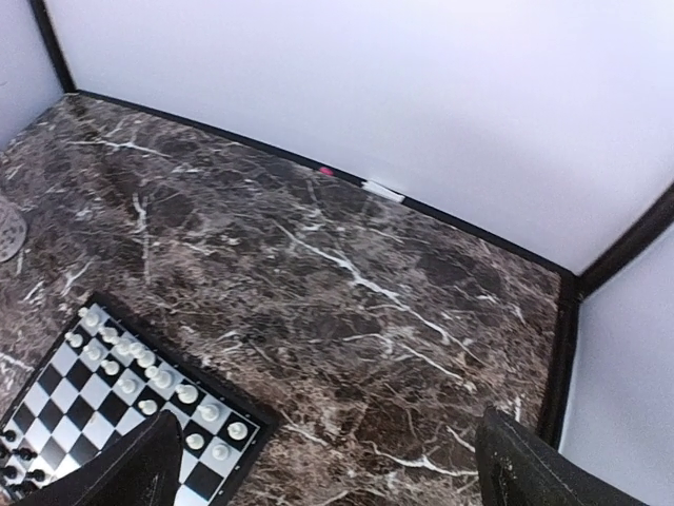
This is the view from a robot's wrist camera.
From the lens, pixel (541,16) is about 10.6 inches away.
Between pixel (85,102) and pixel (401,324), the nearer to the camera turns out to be pixel (401,324).
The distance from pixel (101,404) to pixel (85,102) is 26.4 inches.
